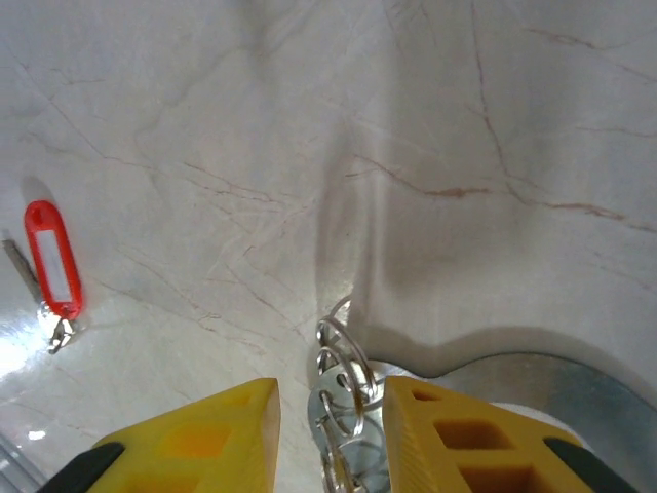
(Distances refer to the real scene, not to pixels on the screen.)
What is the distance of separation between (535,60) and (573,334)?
0.05 m

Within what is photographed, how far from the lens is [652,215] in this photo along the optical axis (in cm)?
6.9

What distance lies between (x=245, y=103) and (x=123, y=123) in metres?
0.05

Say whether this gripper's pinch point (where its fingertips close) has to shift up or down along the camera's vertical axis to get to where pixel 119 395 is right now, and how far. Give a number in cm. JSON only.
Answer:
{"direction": "down", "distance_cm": 2.8}

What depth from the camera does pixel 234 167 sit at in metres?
0.11

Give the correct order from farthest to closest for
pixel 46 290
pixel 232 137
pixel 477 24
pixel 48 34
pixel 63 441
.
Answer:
pixel 63 441, pixel 46 290, pixel 48 34, pixel 232 137, pixel 477 24

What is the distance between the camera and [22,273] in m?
0.18

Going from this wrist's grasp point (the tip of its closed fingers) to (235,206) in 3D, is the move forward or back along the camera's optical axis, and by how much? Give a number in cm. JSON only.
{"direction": "forward", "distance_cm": 1.9}

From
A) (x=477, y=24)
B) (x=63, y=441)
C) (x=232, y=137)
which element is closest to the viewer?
(x=477, y=24)

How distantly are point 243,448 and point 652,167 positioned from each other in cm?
8.2

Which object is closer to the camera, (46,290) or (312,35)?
(312,35)

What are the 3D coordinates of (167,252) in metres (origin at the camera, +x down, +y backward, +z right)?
(0.001, -0.130, -0.050)

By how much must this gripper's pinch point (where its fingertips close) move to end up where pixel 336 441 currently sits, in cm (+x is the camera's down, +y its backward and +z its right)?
(2.0, -2.1, 0.2)

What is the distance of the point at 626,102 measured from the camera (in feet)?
0.22

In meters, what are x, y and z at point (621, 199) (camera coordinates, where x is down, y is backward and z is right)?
(-0.008, -0.070, 0.053)

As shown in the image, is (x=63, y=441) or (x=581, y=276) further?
(x=63, y=441)

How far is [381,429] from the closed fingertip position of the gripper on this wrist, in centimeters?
2.4

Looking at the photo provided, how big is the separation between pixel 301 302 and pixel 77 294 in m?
0.10

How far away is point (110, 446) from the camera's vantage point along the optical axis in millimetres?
64

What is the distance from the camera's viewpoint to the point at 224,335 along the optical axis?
128mm

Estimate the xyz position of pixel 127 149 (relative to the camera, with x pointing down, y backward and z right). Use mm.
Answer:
(-31, -126, -61)

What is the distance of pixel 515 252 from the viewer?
0.08 metres

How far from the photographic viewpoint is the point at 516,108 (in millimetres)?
74

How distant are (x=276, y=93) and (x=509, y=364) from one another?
8.1cm

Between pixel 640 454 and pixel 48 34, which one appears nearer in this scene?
pixel 640 454

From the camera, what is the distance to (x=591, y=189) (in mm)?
72

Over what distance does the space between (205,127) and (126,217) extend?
0.05 meters
